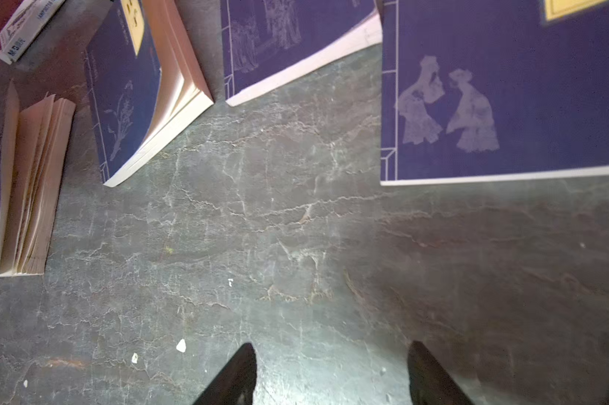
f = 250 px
[request] Robot self-check: advance 10 inches in gripper direction; still short of the blue book located at x=281, y=37? (yes/no)
[reply] no
[request] How far apart are the fingertips and the cover located at x=121, y=63?
[reply] ~13 inches
[request] Should the hand be moved left or right to match up with the blue book located at x=281, y=37?
[reply] left
